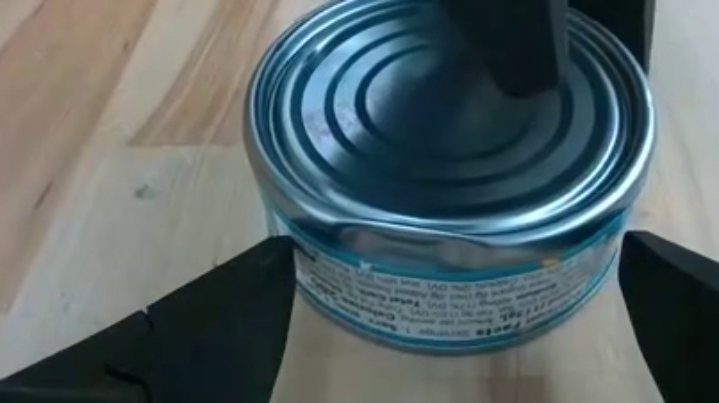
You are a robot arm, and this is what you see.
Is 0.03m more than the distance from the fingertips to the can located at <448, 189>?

yes

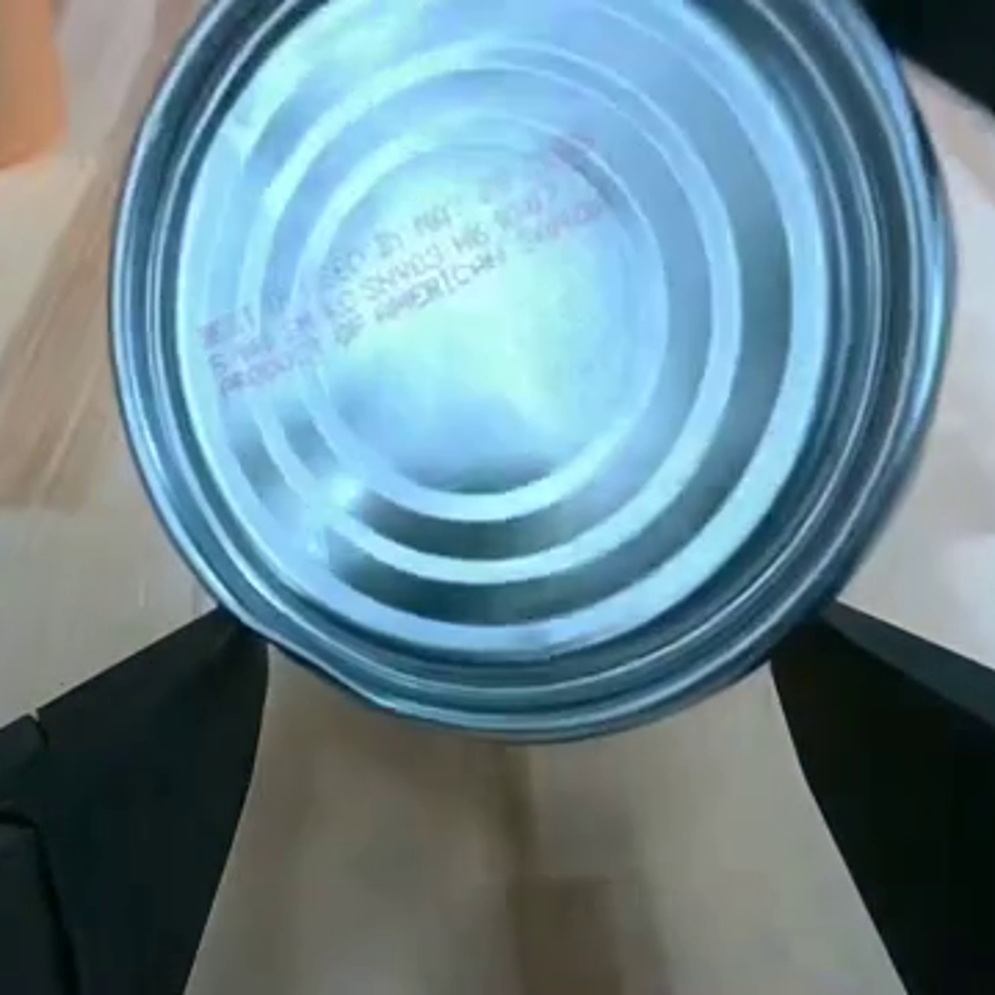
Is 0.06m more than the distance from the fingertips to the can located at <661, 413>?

yes

